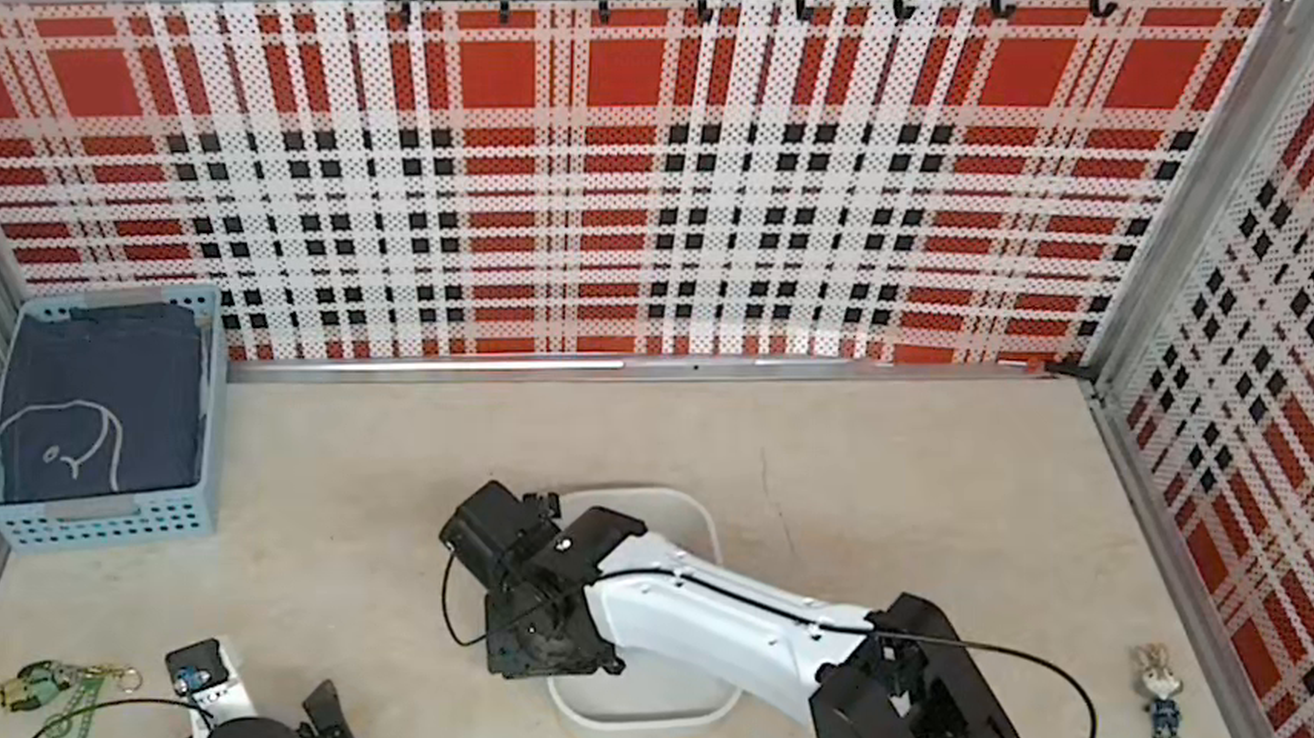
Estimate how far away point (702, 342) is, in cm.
127.3
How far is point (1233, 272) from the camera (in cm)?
107.1
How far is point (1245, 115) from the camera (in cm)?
100.6
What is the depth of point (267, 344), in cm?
127.1
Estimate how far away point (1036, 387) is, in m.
1.27
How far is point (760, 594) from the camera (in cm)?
64.3
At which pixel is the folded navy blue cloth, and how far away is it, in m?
(99, 404), 1.096 m
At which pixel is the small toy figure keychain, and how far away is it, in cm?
(1156, 681), 96.4 cm
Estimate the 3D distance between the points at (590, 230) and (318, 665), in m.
0.52
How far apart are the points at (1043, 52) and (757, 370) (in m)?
0.44
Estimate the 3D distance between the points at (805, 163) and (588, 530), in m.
0.55
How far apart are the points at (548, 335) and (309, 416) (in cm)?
28.7
